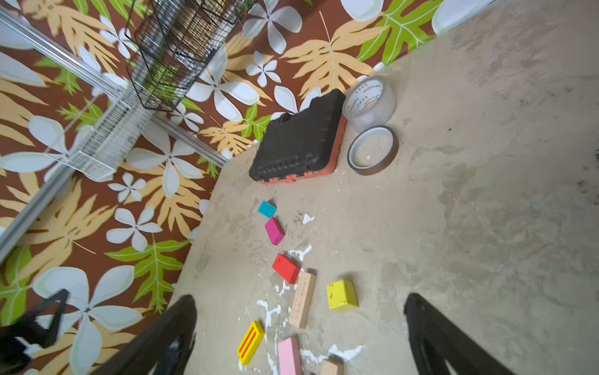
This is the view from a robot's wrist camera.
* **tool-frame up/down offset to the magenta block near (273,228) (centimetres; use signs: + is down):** 20.1
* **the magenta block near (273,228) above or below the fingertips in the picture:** above
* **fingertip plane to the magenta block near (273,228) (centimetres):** 31.8
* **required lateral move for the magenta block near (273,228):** left
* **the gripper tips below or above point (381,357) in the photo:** above
